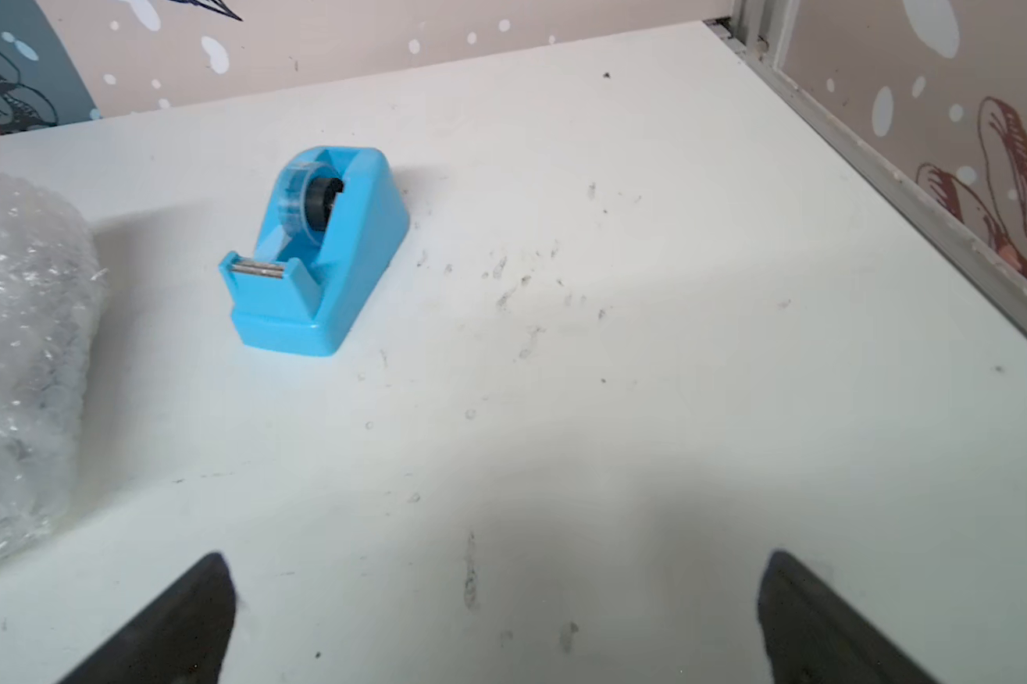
How broad is the blue tape dispenser? (in m)
0.061
Please estimate the real-world length of the blue tape dispenser, taking its longest visible dimension. (in m)
0.104
What's the range from the camera to the blue tape dispenser? (in m)
0.247
